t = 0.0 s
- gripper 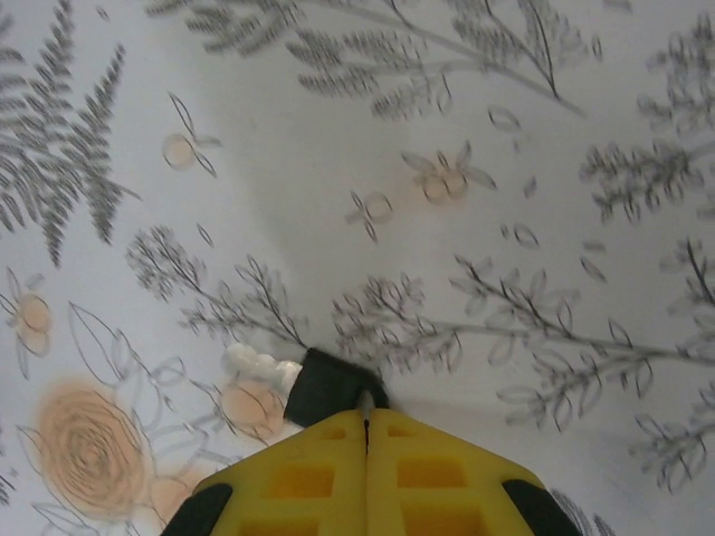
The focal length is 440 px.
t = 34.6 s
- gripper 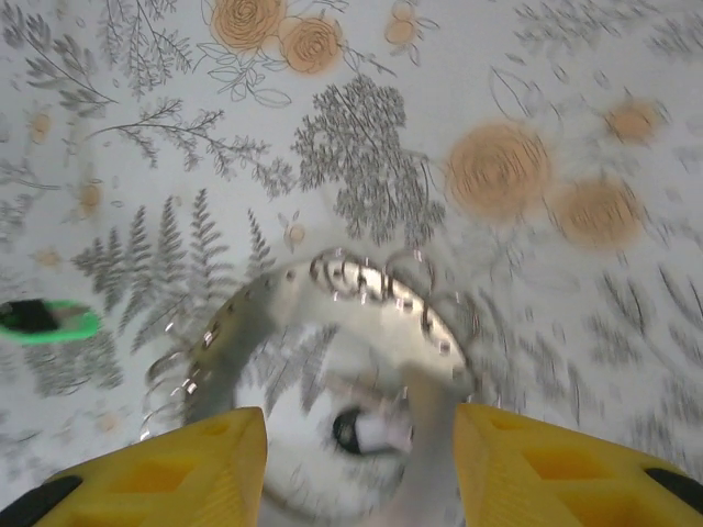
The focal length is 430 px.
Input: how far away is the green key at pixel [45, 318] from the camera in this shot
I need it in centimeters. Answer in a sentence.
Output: As far as I can tell, the green key at pixel [45, 318] is 18.2 centimeters from the camera.
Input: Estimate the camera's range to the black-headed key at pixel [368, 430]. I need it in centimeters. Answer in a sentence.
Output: From the viewpoint of this photo, the black-headed key at pixel [368, 430] is 18.6 centimeters away.
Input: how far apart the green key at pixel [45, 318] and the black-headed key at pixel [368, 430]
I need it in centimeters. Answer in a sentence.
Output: The green key at pixel [45, 318] and the black-headed key at pixel [368, 430] sit about 14.7 centimeters from each other.
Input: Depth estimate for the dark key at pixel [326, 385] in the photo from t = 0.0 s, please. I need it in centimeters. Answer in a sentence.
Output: The camera's distance to the dark key at pixel [326, 385] in the photo from t = 0.0 s comes out to 9.9 centimeters.
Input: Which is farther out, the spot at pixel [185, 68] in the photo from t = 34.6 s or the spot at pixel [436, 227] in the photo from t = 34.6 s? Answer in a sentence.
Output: Measured from the camera, the farther of the spot at pixel [185, 68] in the photo from t = 34.6 s and the spot at pixel [436, 227] in the photo from t = 34.6 s is the spot at pixel [185, 68] in the photo from t = 34.6 s.
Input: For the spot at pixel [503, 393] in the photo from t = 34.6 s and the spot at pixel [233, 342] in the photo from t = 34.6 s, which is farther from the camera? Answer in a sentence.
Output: For the spot at pixel [503, 393] in the photo from t = 34.6 s versus the spot at pixel [233, 342] in the photo from t = 34.6 s, the deeper object is the spot at pixel [233, 342] in the photo from t = 34.6 s.
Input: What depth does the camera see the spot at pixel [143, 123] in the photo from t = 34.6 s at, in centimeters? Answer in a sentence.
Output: Along the camera's viewing axis, the spot at pixel [143, 123] in the photo from t = 34.6 s is 22.7 centimeters out.
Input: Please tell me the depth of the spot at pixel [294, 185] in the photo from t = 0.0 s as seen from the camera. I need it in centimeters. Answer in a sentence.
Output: Measured from the camera, the spot at pixel [294, 185] in the photo from t = 0.0 s is 9.9 centimeters away.
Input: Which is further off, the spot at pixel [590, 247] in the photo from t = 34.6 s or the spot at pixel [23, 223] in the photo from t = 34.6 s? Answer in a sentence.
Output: From the camera's viewpoint, the farther of the spot at pixel [590, 247] in the photo from t = 34.6 s and the spot at pixel [23, 223] in the photo from t = 34.6 s is the spot at pixel [23, 223] in the photo from t = 34.6 s.
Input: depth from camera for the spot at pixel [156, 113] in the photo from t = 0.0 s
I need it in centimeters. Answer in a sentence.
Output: The camera sees the spot at pixel [156, 113] in the photo from t = 0.0 s at a depth of 10.7 centimeters.
